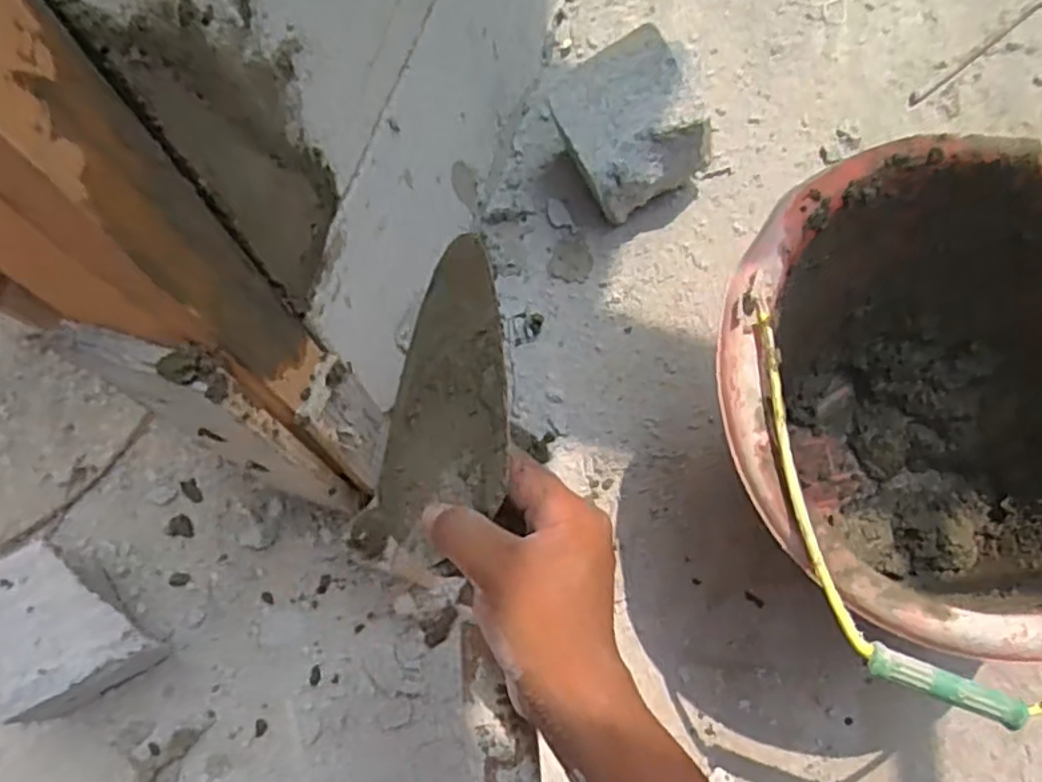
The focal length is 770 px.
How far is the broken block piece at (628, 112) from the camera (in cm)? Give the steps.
Edges: (601, 49), (679, 188)
Physical size ≈ 12.6 cm
Size in the image = √((679 - 601)² + (188 - 49)²) = 159 px
Depth = focal length × physical size / size in the image = 770 × 12.6 / 159 = 61.0 cm
